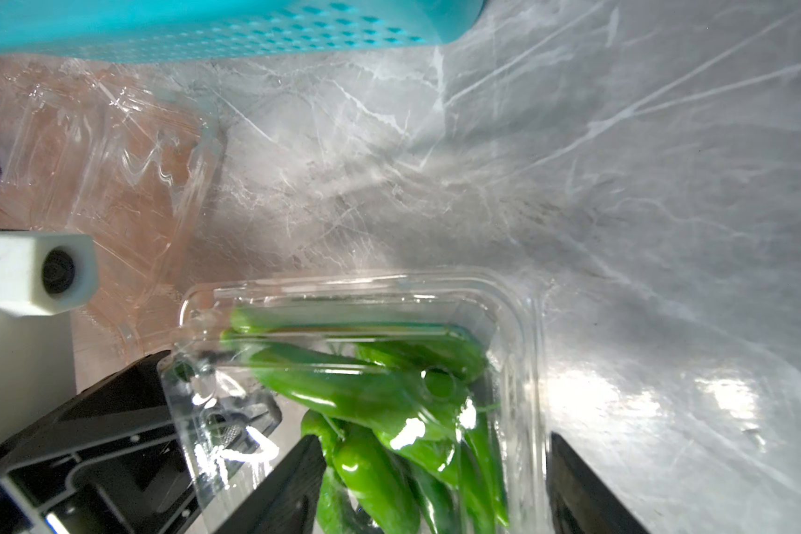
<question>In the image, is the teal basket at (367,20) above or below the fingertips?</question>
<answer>above</answer>
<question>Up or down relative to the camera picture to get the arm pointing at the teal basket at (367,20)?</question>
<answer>up</answer>
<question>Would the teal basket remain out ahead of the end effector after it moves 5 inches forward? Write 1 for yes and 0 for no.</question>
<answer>0</answer>
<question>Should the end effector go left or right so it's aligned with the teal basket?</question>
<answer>left</answer>
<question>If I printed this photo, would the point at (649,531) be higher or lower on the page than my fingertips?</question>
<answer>lower</answer>
